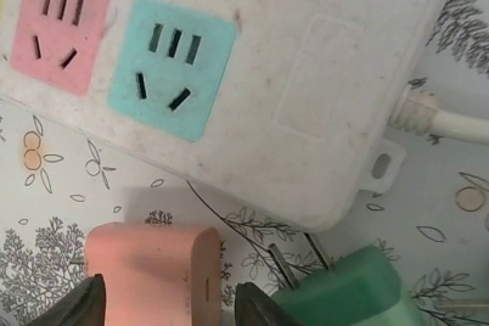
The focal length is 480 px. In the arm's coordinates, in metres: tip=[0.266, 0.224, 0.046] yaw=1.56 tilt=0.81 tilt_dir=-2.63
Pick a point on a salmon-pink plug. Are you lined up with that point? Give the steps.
Salmon-pink plug: at (151, 285)
Where the gripper would land if it went straight down: (178, 286)
Gap right in the image ~ -0.010 m
Gap up in the image ~ -0.001 m
Image right, in the arm's axes = (cos(yaw), sin(yaw)) = (cos(1.56), sin(1.56)) = (0.011, 1.000)
Image up, in the arm's axes = (-sin(yaw), cos(yaw)) = (-1.000, 0.011)
Move = gap right * image right + gap up * image up = -0.010 * (0.011, 1.000) + (-0.001) * (-1.000, 0.011) = (0.001, -0.010) m
Goal = tip + move = (0.266, 0.224) + (0.001, -0.010) = (0.267, 0.214) m
Length of the move = sqrt(0.001**2 + (-0.010)**2) = 0.010 m
Lined up (within 0.02 m)? 0.010 < 0.02, so yes
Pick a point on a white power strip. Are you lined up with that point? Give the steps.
White power strip: at (293, 74)
Where the gripper would land if it went straight down: (178, 286)
Gap right in the image ~ 0.034 m
Gap up in the image ~ 0.063 m
Image right, in the arm's axes = (cos(yaw), sin(yaw)) = (cos(1.56), sin(1.56)) = (0.011, 1.000)
Image up, in the arm's axes = (-sin(yaw), cos(yaw)) = (-1.000, 0.011)
Move = gap right * image right + gap up * image up = 0.034 * (0.011, 1.000) + 0.063 * (-1.000, 0.011) = (-0.063, 0.035) m
Goal = tip + move = (0.266, 0.224) + (-0.063, 0.035) = (0.203, 0.259) m
Length of the move = sqrt((-0.063)**2 + 0.035**2) = 0.072 m
Lined up (within 0.02 m)? 0.072 >= 0.02, so no
